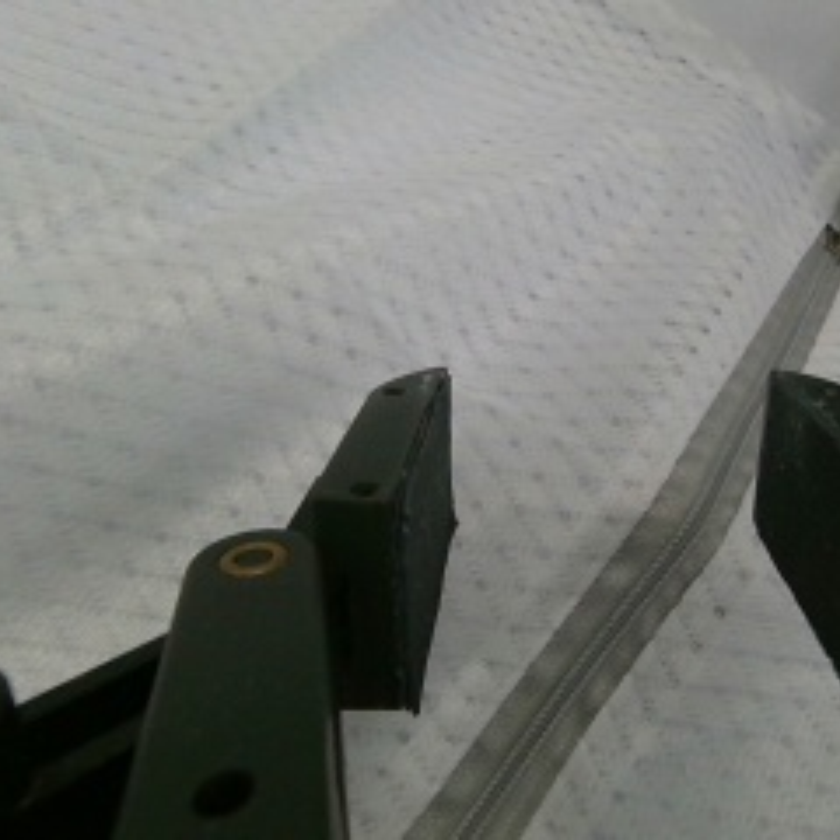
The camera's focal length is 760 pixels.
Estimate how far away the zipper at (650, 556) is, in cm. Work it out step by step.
Real size ~ 1.4 cm
Opposite edges: (625, 539), (688, 583)
Size in the image = sqrt((688 - 625)**2 + (583 - 539)**2) = 77 px
Distance from the camera = focal length * real size / size in the image = 760 * 1.4 / 77 = 13.8 cm
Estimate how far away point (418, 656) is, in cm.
8.5
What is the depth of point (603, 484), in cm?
15.2
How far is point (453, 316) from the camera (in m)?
0.160
